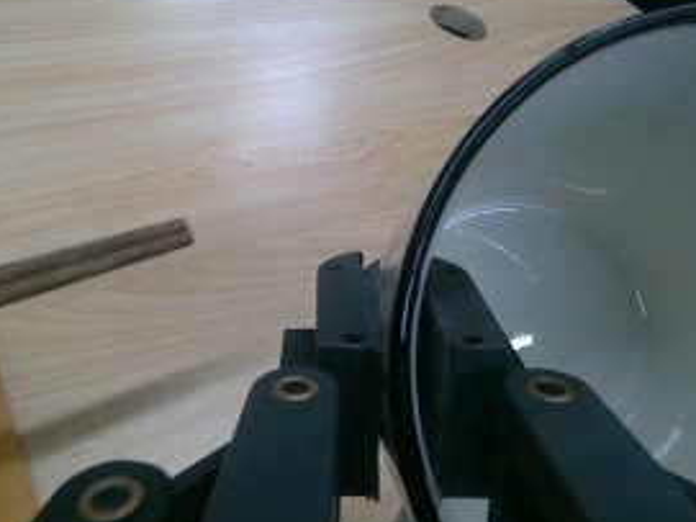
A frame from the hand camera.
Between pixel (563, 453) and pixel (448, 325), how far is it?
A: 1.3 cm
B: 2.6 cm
B
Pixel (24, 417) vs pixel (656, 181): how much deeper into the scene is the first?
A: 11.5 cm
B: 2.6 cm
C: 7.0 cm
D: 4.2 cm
D
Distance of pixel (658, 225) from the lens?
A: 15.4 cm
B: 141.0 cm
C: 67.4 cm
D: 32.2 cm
A
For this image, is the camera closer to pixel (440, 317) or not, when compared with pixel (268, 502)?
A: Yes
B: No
B
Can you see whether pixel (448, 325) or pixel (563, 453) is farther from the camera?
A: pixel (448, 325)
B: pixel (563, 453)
A
